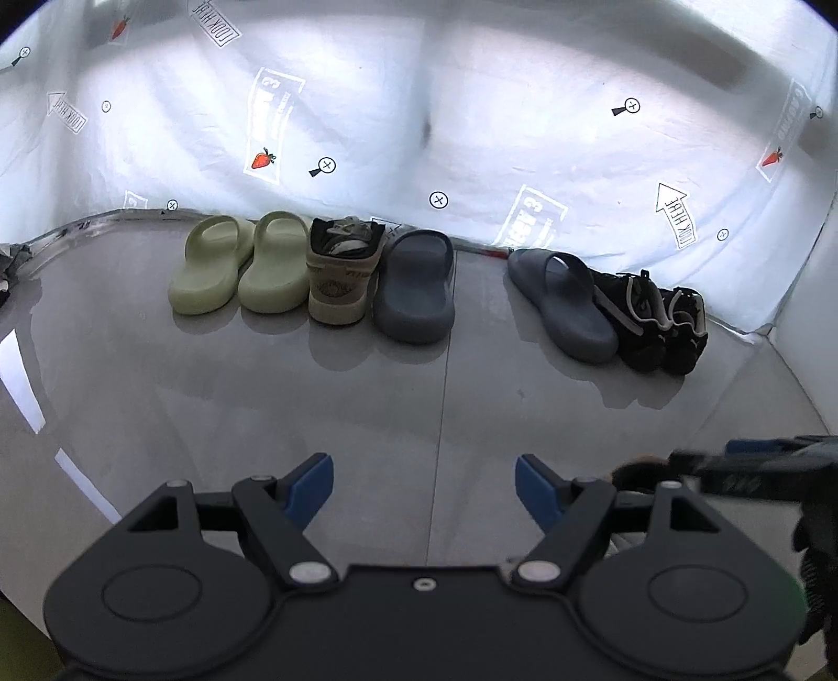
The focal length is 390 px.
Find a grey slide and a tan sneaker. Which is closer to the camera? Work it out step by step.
Grey slide: pixel (417, 291), depth ≈ 48.6 cm
Tan sneaker: pixel (343, 275), depth ≈ 42.5 cm
Comparison: 42.5 < 48.6
Closer: tan sneaker
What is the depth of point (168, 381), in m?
0.355
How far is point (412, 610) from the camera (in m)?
0.051
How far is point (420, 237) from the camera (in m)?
0.540
